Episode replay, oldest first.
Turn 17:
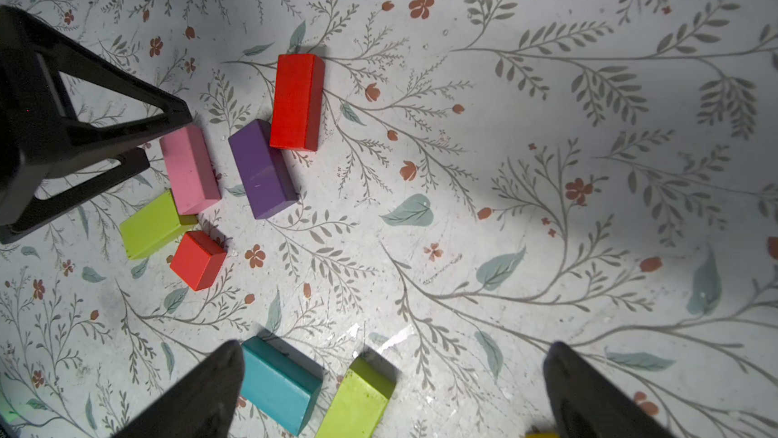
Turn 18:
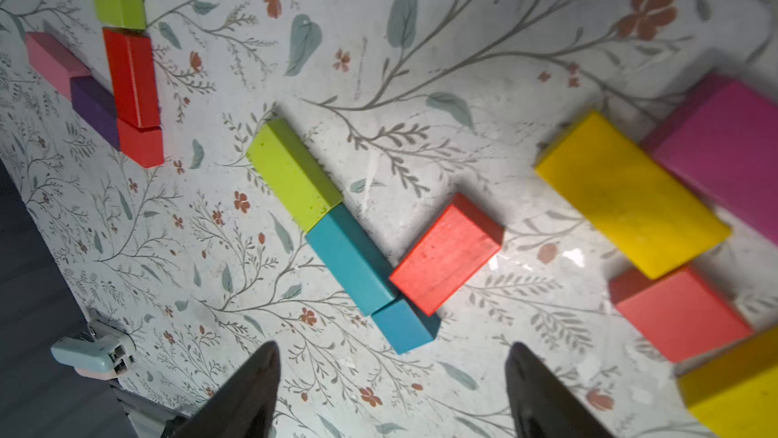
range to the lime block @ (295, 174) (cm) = 17.5
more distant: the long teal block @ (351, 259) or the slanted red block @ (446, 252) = long teal block
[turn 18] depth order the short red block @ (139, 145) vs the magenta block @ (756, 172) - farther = short red block
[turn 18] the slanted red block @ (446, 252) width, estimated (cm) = 3.0
